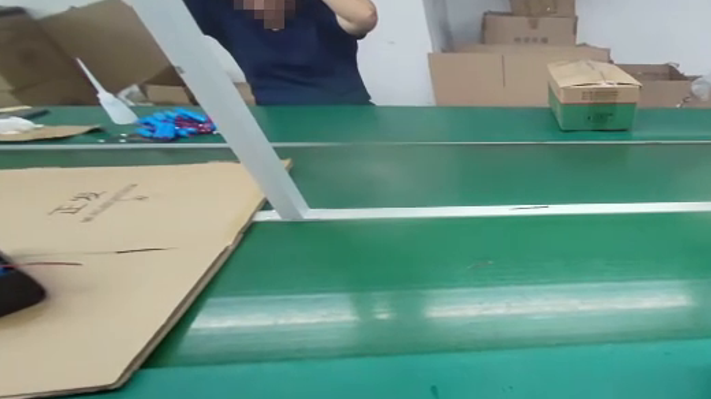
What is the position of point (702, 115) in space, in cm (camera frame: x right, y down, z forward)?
(106.9, -41.6, 118.9)

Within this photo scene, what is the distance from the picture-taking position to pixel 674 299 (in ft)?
1.663

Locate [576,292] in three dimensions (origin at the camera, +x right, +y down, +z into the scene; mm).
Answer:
(307, 179, 583)

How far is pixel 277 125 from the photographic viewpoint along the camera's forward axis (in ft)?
6.171

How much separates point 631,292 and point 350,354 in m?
0.416

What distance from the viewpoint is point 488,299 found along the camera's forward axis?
0.625 meters

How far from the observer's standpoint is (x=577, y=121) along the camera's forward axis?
3.815 feet

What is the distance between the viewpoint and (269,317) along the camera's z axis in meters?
0.725

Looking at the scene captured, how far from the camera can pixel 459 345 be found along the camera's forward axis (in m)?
0.555

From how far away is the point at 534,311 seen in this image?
0.570 m

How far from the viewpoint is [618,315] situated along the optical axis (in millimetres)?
514

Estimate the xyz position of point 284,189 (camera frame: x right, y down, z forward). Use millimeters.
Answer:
(-111, -17, 923)

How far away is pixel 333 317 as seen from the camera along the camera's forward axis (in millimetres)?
686
